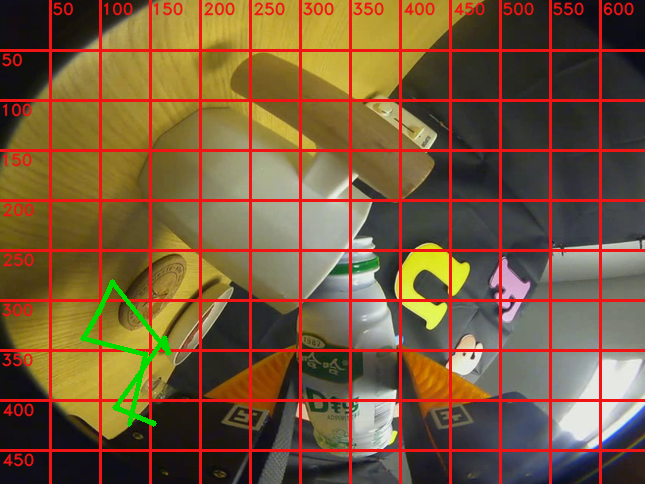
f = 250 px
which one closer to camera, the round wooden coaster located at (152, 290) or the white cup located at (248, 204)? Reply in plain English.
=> That's the white cup.
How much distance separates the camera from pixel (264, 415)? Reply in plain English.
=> It's about 6.5 cm away.
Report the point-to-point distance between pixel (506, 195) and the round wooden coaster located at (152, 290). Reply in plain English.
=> About 129.4 cm apart.
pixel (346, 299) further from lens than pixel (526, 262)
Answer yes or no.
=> no
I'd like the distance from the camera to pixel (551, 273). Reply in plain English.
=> Estimated at 116.6 cm.
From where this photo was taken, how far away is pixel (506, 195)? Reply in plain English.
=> I'd say 92.5 cm.
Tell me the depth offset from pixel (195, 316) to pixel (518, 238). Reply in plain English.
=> Pixel (518, 238) is 65.5 cm farther back.
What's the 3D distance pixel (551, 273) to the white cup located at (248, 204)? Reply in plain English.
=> approx 196.0 cm
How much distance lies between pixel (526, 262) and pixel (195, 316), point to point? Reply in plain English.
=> approx 131.9 cm
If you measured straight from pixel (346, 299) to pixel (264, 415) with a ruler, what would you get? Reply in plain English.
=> Best guess: 6.5 cm.
